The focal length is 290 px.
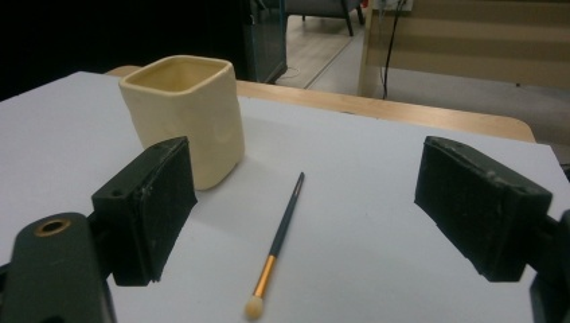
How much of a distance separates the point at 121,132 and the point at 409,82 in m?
2.19

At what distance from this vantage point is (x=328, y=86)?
2.15 metres

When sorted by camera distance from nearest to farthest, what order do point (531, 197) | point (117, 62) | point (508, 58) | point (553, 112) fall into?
point (531, 197) → point (508, 58) → point (117, 62) → point (553, 112)

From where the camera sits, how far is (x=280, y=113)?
1.399 feet

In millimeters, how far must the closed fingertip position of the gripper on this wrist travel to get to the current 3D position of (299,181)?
191

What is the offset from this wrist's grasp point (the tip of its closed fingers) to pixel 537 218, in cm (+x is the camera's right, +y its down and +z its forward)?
(4.9, 0.7, -4.6)

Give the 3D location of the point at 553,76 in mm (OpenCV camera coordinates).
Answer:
(1119, -355, 1210)

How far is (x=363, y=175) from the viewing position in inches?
12.18

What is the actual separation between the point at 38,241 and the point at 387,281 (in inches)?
8.37

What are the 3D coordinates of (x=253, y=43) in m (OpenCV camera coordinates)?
(-0.178, -0.671, 1.666)

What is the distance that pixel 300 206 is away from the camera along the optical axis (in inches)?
10.99

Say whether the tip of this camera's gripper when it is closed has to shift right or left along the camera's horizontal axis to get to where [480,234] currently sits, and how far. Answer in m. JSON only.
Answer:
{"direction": "right", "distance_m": 0.042}

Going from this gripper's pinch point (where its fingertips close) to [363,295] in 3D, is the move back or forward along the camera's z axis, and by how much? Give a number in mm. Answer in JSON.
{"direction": "forward", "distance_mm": 95}

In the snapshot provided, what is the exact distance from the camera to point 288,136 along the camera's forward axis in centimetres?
37.9

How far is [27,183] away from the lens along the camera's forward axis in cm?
32.6

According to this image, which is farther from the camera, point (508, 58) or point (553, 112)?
point (553, 112)

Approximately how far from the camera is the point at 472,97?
1943mm

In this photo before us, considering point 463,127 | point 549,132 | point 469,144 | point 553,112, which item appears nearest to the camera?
point 469,144

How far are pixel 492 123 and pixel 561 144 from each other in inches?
61.24

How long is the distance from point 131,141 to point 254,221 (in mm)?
225

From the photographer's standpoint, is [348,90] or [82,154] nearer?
[82,154]

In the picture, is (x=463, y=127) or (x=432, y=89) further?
(x=432, y=89)

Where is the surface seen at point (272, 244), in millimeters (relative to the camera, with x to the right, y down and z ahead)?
(-10, 70, 246)

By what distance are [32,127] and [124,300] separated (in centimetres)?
36.6

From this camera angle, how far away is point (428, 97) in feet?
6.49

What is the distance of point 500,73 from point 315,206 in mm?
1442

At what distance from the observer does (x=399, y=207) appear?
0.888 ft
